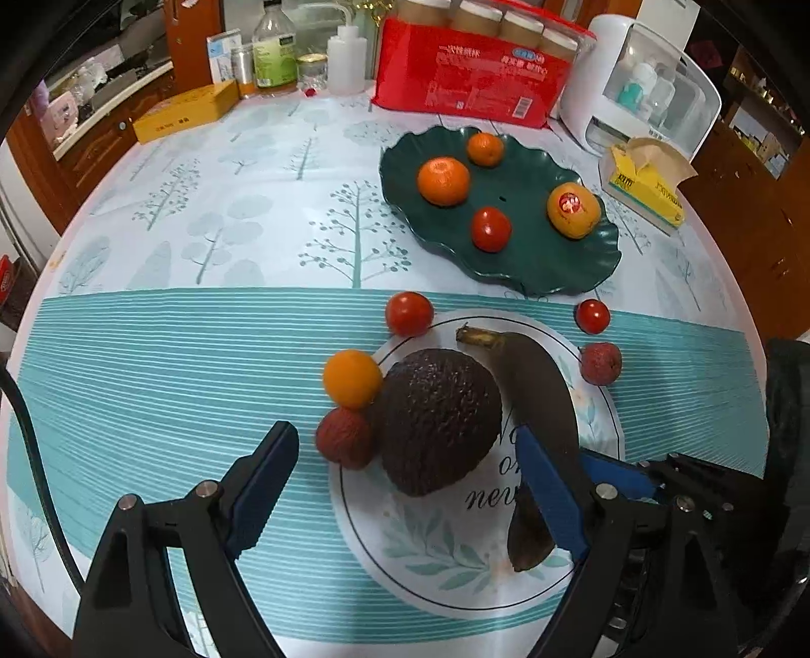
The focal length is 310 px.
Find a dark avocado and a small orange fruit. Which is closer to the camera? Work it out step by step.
Dark avocado: pixel (438, 420), depth ≈ 12.3 cm
Small orange fruit: pixel (353, 378), depth ≈ 15.4 cm
Depths: 12.3 < 15.4
Closer: dark avocado
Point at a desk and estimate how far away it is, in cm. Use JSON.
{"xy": [203, 213], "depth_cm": 23.3}
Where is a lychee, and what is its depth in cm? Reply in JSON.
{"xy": [346, 438], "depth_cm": 14.0}
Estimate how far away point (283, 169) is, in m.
0.27
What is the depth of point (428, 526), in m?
0.15
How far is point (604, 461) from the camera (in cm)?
13.6
